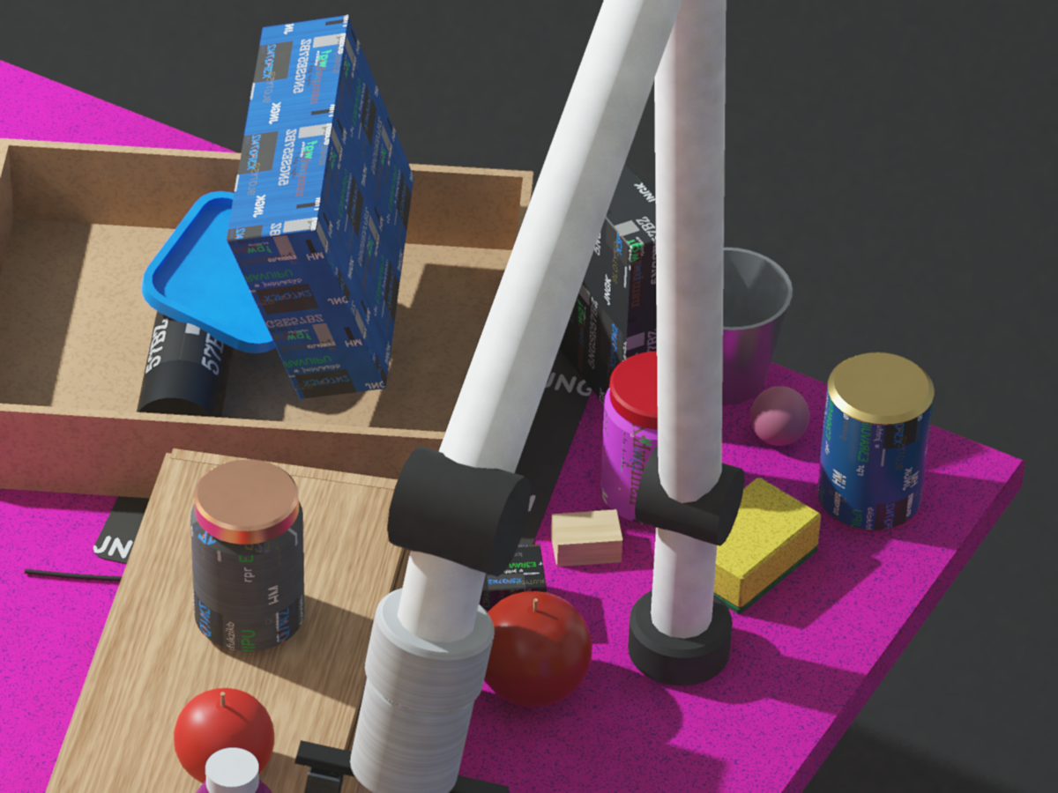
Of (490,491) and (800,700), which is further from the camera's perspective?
(800,700)

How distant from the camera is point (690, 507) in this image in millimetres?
2737

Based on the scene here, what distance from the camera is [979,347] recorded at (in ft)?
13.873

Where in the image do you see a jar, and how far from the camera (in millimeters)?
(248,555), 2545 millimeters

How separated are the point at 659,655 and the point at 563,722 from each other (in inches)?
3.09

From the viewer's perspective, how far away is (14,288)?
122.88 inches

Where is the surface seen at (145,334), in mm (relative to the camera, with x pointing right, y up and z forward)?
(-282, 46, 3087)

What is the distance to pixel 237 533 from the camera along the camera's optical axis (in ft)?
8.324

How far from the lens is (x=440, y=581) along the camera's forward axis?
7.064 feet

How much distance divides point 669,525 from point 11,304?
614 millimetres

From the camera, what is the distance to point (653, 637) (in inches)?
111.19

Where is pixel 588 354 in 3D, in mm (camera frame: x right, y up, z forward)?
(43, 30, 3043)

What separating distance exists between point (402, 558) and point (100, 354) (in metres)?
0.430

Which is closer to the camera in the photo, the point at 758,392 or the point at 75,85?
the point at 758,392

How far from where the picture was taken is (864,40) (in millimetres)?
4604

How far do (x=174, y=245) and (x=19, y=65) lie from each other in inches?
60.51

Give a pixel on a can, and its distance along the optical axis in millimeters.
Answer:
(875, 441), 2895 millimeters

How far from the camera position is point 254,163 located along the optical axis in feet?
9.511

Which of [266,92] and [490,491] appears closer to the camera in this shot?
[490,491]
